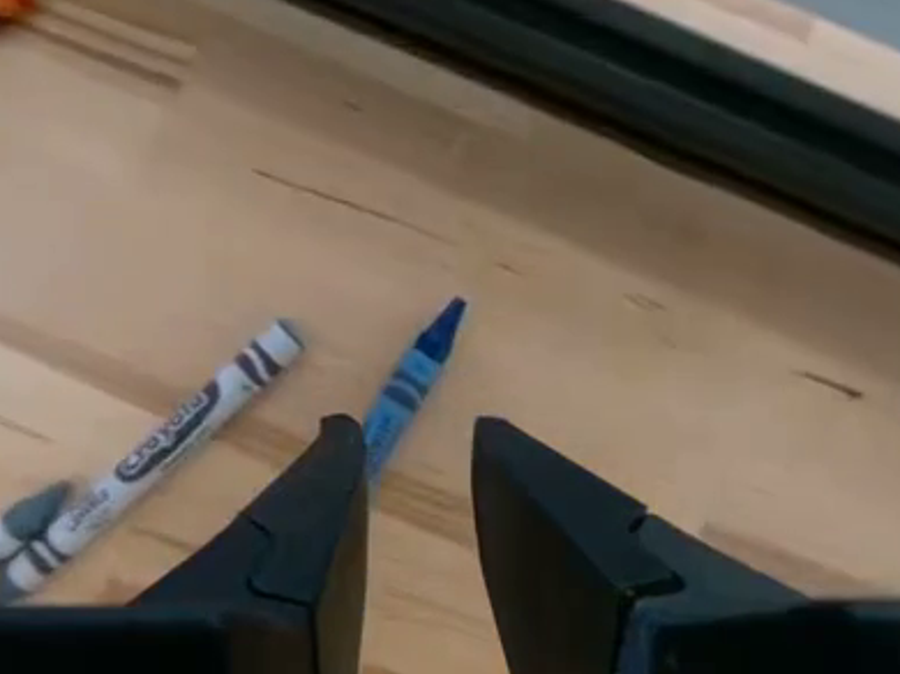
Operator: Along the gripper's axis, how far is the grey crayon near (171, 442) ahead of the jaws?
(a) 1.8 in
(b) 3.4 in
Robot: (a)
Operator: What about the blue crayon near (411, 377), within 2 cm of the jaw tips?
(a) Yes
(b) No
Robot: (b)
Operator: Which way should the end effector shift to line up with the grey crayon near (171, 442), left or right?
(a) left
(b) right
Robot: (a)
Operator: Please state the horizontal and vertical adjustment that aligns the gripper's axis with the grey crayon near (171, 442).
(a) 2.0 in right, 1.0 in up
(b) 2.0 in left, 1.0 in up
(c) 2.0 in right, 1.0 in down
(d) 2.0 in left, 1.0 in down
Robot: (d)
